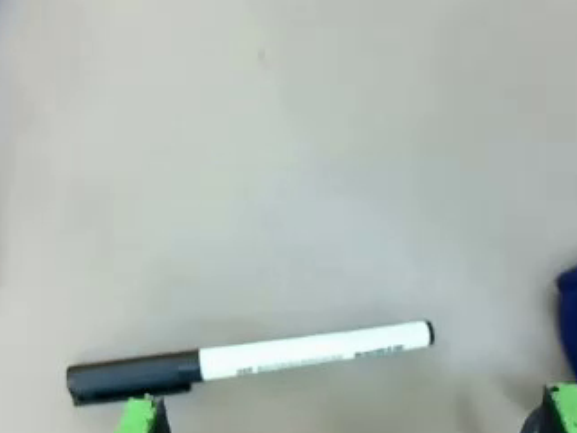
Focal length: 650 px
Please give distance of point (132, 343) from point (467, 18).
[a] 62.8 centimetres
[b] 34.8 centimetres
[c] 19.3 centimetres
c
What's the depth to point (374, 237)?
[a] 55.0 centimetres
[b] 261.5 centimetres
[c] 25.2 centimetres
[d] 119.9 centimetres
c
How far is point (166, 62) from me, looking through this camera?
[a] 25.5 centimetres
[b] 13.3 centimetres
a
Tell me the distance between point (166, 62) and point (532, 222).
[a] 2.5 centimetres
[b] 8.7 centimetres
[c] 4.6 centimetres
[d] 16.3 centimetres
d
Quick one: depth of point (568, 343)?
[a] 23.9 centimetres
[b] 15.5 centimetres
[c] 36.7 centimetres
a
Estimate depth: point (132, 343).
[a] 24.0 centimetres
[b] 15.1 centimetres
a
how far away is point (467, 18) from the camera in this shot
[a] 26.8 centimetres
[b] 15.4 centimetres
a
